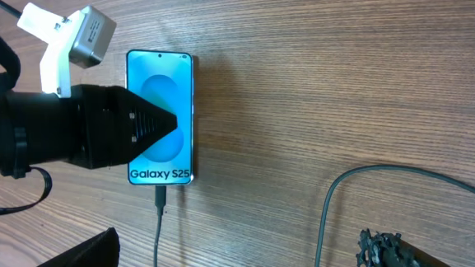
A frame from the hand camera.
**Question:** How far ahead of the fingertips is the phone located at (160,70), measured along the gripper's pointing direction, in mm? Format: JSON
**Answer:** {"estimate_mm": 208}

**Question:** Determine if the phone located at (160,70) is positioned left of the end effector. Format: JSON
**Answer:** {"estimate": true}

